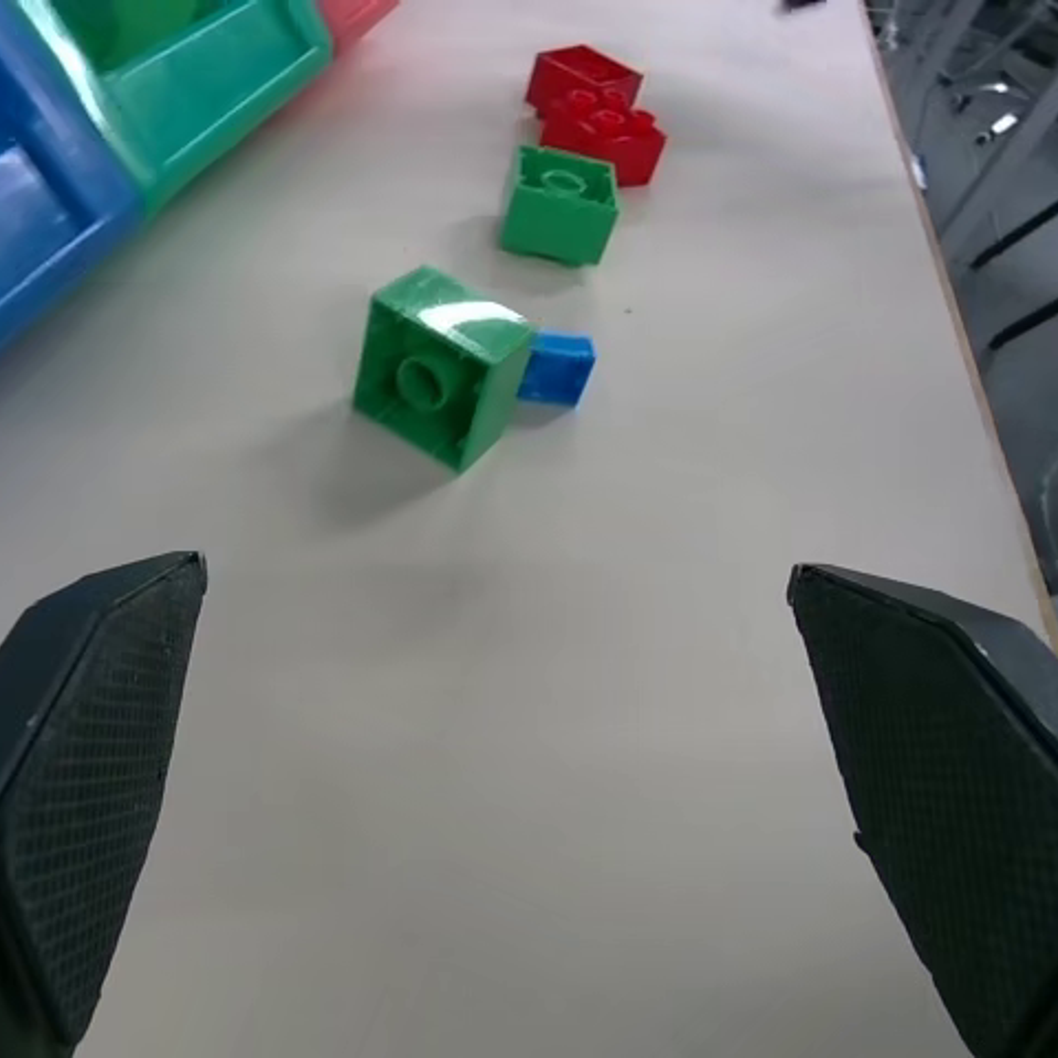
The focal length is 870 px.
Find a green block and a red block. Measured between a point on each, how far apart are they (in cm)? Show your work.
Green block: pixel (446, 353), depth ≈ 19.2 cm
Red block: pixel (563, 71), depth ≈ 31.8 cm
Gap across the image ≈ 13.8 cm
Depth gap = 31.8 - 19.2 = 12.6 cm
Straight-line distance = √(gap across the image² + depth gap²) = √(13.8² + 12.6²) = 18.7 cm
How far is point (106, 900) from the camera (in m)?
0.072
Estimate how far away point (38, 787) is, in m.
0.062
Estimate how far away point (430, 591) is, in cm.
18.2
